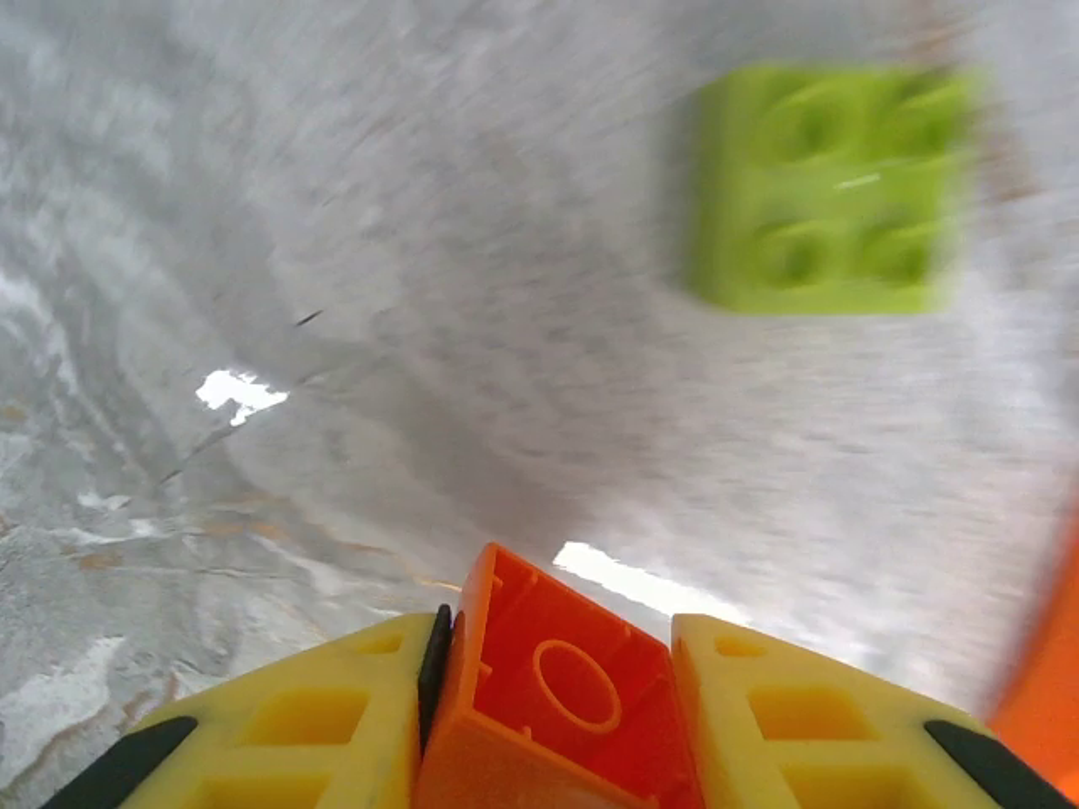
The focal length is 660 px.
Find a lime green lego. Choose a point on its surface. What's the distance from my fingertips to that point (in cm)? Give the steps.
Where the fingertips would meet: at (557, 654), depth ≈ 9.3 cm
Lime green lego: at (830, 189), depth ≈ 8.6 cm
Forward = object depth - fingertip depth = 8.6 - 9.3 = -0.7 cm
Right of the fingertips ≈ 3.6 cm
Down from the fingertips ≈ -6.3 cm
Total distance = sqrt(forward^2 + right^2 + down^2) = sqrt((-0.7)^2 + 3.6^2 + (-6.3)^2) = 7.3 cm
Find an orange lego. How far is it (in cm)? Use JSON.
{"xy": [557, 710], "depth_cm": 7.9}
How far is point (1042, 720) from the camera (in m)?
0.132
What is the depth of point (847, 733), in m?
0.065
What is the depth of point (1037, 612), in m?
0.134
